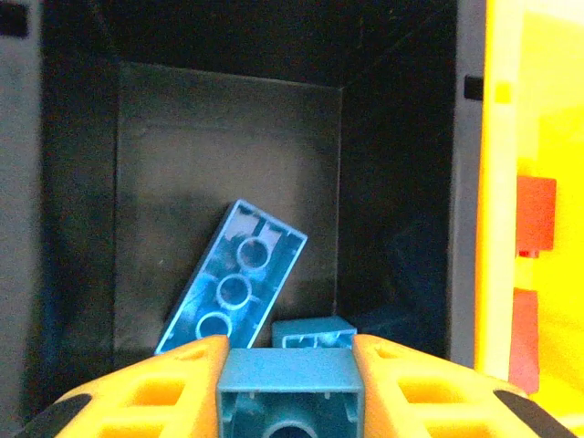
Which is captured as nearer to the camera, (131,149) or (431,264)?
(431,264)

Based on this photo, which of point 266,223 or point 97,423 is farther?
point 266,223

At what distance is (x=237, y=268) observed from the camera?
0.14 meters

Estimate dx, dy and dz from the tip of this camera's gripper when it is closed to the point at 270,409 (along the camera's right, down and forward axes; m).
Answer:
(-0.004, 0.006, -0.016)

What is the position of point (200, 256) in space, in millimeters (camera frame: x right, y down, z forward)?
(-37, 16, 155)

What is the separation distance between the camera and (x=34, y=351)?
0.243 feet

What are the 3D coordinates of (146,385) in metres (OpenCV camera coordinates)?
(-0.028, 0.033, 0.070)

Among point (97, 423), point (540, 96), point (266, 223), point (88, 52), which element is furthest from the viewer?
point (540, 96)

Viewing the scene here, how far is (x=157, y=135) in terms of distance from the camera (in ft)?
0.49

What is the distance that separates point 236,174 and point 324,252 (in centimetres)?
5.5

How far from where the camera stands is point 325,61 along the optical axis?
14.5 cm

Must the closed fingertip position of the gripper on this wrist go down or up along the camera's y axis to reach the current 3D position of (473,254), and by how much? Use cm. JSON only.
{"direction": "up", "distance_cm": 2.6}

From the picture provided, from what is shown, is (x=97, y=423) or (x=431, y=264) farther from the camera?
(x=431, y=264)

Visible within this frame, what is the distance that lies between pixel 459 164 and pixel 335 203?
0.08 m

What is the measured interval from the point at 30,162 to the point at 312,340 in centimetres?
11.7

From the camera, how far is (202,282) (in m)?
0.14

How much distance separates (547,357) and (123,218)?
0.749ft

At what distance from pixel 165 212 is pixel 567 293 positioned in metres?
0.21

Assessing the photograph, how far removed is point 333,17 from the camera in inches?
4.52

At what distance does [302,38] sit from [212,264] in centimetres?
9.0

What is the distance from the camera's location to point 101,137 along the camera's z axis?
0.12 m

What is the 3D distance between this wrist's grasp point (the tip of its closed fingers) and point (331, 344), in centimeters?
6.4

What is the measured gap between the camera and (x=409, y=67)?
0.12m

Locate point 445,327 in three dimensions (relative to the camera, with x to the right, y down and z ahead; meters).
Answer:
(0.045, 0.030, 0.101)

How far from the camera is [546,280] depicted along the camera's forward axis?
0.20 meters

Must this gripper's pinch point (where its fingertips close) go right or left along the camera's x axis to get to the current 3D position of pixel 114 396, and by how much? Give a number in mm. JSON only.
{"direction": "left", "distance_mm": 32}

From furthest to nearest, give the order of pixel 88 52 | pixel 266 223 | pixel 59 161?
pixel 266 223
pixel 88 52
pixel 59 161
